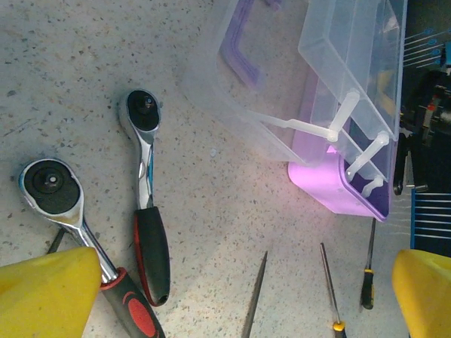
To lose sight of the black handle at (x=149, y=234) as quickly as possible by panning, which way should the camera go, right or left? right
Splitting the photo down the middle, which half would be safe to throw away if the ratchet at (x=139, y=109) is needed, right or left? right
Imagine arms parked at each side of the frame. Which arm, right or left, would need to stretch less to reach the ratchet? left
